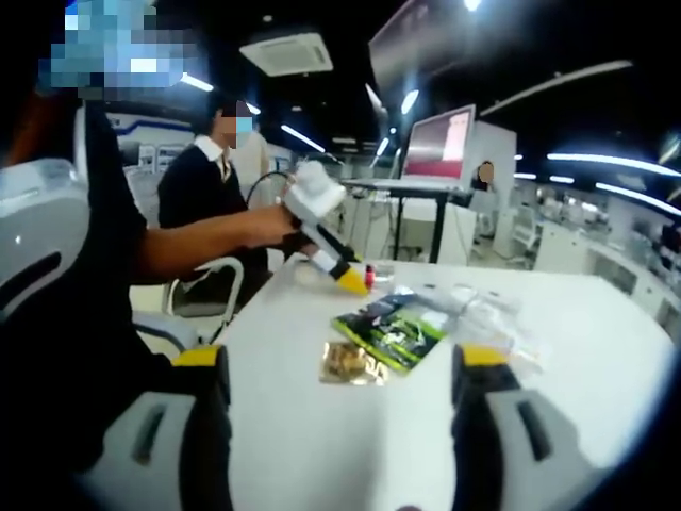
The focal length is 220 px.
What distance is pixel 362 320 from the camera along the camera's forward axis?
27.7 centimetres

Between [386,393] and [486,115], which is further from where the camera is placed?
[486,115]

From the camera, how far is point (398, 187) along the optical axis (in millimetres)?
471

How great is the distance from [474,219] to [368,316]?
192.0 cm

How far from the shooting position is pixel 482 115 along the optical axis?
324.2 centimetres

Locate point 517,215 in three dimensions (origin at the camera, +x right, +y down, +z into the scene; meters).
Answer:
(2.729, -0.551, 2.593)

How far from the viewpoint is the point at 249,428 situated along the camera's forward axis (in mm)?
123

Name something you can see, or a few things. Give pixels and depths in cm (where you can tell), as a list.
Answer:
- green sachet [399, 328]: 26.1 cm
- bottle [368, 279]: 33.9 cm
- seated person [208, 181]
- stand [438, 229]: 74.5 cm

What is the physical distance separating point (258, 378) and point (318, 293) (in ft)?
0.605

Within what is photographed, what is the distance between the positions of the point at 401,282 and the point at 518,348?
0.249 meters

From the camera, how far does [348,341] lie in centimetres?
23.9

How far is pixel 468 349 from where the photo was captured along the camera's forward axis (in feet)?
0.306

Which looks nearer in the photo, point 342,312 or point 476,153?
point 342,312

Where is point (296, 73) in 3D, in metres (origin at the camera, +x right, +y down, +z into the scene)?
(-0.669, -2.721, 2.572)

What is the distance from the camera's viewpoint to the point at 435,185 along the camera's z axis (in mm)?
488

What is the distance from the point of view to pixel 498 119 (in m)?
3.155

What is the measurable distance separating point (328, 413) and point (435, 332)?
16.7 centimetres

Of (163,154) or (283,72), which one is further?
(163,154)
